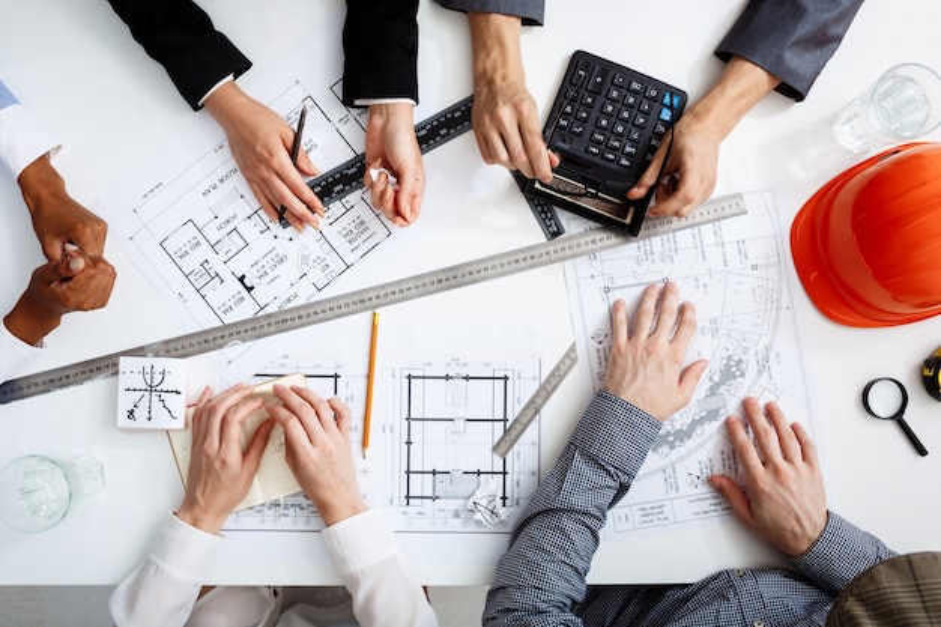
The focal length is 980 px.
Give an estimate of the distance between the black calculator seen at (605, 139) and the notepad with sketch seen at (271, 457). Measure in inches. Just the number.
22.5

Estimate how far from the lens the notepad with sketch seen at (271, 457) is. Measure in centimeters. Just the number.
120.0

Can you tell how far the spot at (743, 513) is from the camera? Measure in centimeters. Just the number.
119.3

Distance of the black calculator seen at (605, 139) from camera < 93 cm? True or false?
False.

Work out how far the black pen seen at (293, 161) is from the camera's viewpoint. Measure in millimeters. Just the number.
1210

